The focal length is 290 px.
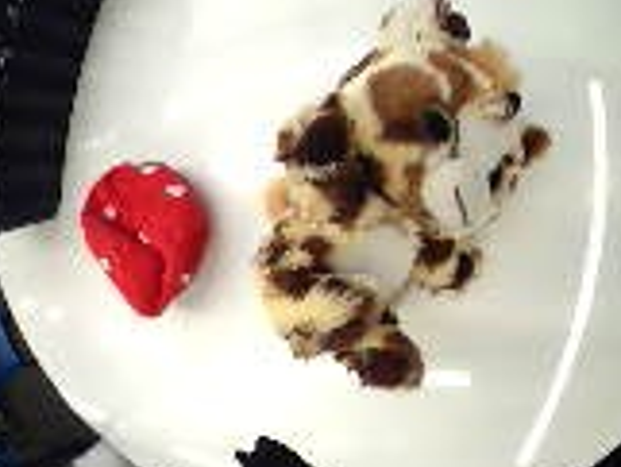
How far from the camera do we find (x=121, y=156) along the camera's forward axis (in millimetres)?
225

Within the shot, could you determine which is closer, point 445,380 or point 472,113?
point 472,113

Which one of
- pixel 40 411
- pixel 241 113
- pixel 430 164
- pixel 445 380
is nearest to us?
pixel 430 164

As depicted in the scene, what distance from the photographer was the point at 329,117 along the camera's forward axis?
93mm

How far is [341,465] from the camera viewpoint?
7.59 inches

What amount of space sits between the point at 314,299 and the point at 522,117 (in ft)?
0.509

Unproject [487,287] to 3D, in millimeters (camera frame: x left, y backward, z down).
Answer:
(-105, -155, 29)

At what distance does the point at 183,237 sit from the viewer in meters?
0.163

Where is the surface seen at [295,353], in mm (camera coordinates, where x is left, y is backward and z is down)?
(5, -102, 45)

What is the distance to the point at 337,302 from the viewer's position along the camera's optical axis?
0.093 metres

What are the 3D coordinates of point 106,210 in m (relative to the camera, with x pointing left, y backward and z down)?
(0.151, -0.186, -0.021)

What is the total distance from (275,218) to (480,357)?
0.158m

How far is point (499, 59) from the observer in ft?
0.316

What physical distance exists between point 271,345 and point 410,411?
0.362ft

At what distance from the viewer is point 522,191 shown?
0.477ft

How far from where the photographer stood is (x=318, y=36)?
0.553 ft

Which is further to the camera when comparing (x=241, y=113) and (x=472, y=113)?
(x=241, y=113)

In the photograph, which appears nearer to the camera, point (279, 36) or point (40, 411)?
point (279, 36)

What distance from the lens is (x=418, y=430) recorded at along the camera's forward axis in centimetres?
17.3

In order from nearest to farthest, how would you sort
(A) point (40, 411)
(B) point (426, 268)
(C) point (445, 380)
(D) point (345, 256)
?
(D) point (345, 256) → (B) point (426, 268) → (C) point (445, 380) → (A) point (40, 411)

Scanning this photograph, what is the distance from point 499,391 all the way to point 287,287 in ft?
0.539

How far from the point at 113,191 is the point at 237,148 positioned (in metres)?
0.092

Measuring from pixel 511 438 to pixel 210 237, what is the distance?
0.267 m
